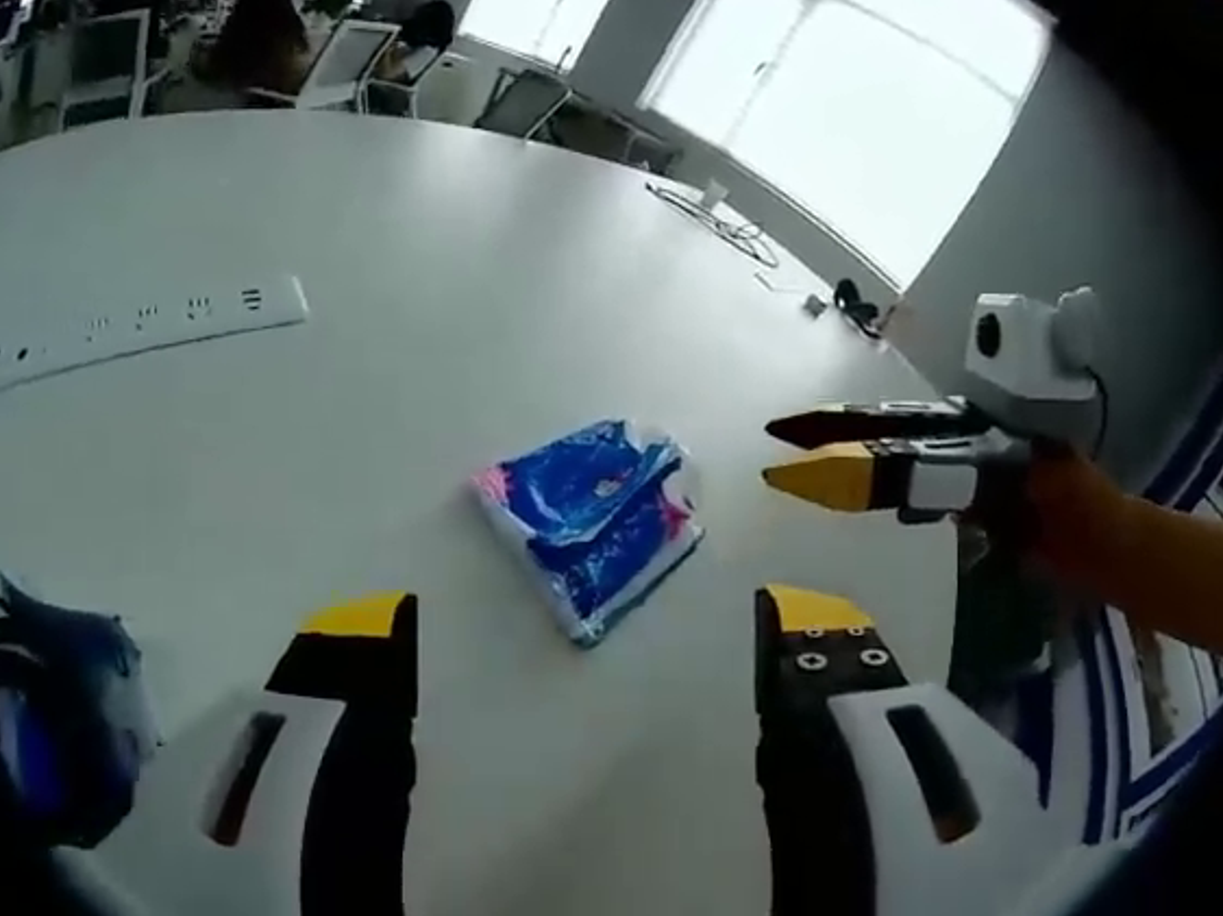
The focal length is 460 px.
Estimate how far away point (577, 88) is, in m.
2.446
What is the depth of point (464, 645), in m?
0.182
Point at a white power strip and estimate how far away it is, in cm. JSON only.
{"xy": [238, 305], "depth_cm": 25.1}
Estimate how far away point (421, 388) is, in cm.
28.4
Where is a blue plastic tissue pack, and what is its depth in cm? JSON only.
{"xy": [590, 508], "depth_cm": 25.5}
